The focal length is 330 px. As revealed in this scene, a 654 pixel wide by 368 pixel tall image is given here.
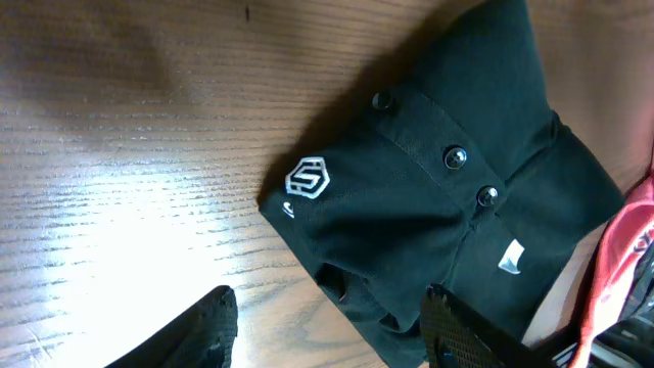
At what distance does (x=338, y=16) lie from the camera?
0.546 ft

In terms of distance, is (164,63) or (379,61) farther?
(379,61)

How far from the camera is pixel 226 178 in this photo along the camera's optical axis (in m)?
0.162

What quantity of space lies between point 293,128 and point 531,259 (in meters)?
0.190

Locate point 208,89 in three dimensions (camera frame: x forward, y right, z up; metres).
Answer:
(0.146, -0.053, 0.042)

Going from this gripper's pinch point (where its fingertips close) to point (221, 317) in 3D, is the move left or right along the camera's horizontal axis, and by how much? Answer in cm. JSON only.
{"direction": "left", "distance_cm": 2.6}

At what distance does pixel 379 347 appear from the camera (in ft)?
0.663

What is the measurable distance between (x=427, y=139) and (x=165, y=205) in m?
0.127

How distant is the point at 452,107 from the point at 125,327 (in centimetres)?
19.1

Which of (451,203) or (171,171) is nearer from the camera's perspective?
(171,171)

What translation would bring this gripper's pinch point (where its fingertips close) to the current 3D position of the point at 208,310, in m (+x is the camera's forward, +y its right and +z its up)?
(-0.020, -0.026, 0.005)

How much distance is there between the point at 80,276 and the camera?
0.142 m

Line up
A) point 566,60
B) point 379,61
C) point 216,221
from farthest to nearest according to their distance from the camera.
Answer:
1. point 566,60
2. point 379,61
3. point 216,221

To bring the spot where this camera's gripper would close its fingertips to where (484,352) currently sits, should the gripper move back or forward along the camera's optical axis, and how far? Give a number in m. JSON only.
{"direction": "back", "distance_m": 0.036}

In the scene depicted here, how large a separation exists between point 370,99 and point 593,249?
433mm

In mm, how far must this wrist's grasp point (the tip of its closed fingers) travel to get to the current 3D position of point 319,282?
84

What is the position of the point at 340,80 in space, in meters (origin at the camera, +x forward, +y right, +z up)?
(0.178, 0.006, 0.056)

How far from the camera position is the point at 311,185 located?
0.153 meters

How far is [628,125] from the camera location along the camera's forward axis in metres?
0.390

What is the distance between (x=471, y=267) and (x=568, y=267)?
0.302 m

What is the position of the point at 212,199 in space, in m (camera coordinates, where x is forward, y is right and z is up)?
(0.162, -0.057, -0.007)

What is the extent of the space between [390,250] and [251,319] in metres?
0.096

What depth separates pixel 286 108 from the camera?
0.548 feet

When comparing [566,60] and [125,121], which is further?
[566,60]

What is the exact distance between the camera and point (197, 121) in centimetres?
14.8

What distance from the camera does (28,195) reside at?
0.410 feet

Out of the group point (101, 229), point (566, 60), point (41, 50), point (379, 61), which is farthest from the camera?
point (566, 60)
